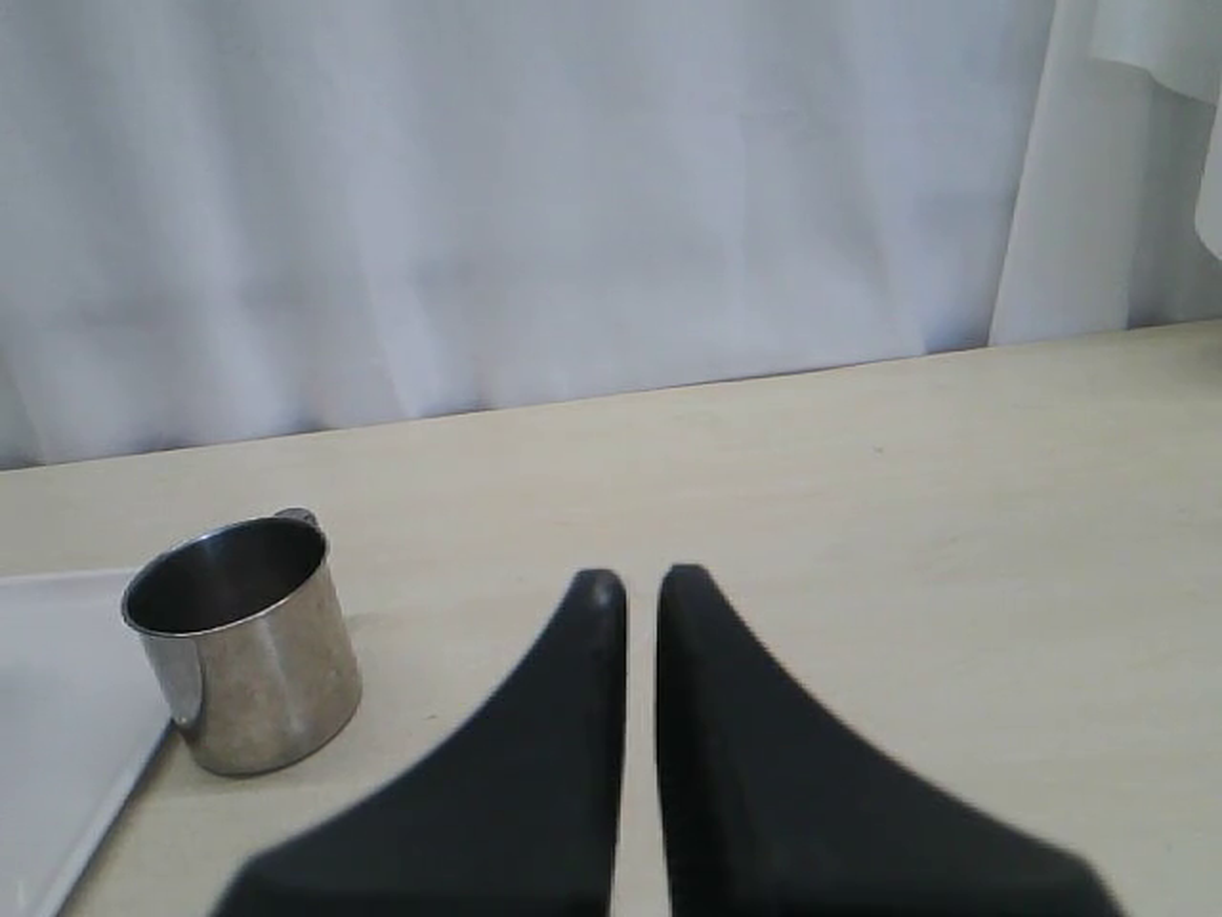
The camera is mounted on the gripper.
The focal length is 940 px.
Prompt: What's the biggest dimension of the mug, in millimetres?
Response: 110

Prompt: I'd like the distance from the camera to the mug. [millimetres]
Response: 375

